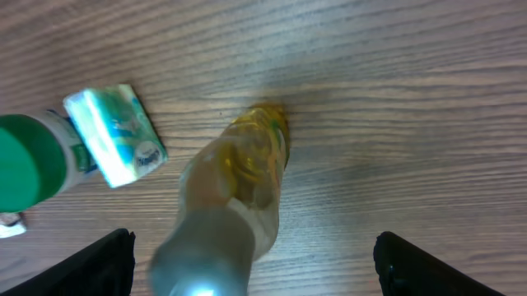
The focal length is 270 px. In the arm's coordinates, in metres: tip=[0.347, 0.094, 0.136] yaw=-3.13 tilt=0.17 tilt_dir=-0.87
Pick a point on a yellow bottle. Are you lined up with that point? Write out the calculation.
Yellow bottle: at (224, 235)
Going straight down, the gripper lands at: (260, 244)
Gap right in the image: about -0.011 m
Gap up in the image: about 0.011 m
Image right, in the arm's axes = (cos(yaw), sin(yaw)) = (cos(-3.13), sin(-3.13)) = (-1.000, -0.012)
Image up, in the arm's axes = (-sin(yaw), cos(yaw)) = (0.012, -1.000)
Move = gap right * image right + gap up * image up = -0.011 * (-1.000, -0.012) + 0.011 * (0.012, -1.000) = (0.011, -0.011) m
Goal = tip + move = (0.347, 0.094) + (0.011, -0.011) = (0.358, 0.083) m
Length of the move = sqrt(0.011^2 + (-0.011)^2) = 0.016 m
Lined up (within 0.02 m)? 0.016 < 0.02, so yes
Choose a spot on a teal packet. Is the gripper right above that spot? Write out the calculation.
Teal packet: at (104, 110)
Going straight down, the gripper lands at: (260, 244)
Gap right in the image: about -0.127 m
Gap up in the image: about 0.028 m
Image right, in the arm's axes = (cos(yaw), sin(yaw)) = (cos(-3.13), sin(-3.13)) = (-1.000, -0.012)
Image up, in the arm's axes = (-sin(yaw), cos(yaw)) = (0.012, -1.000)
Move = gap right * image right + gap up * image up = -0.127 * (-1.000, -0.012) + 0.028 * (0.012, -1.000) = (0.127, -0.026) m
Goal = tip + move = (0.347, 0.094) + (0.127, -0.026) = (0.474, 0.068) m
Length of the move = sqrt(0.127^2 + (-0.026)^2) = 0.130 m
Lined up (within 0.02 m)? 0.130 >= 0.02, so no
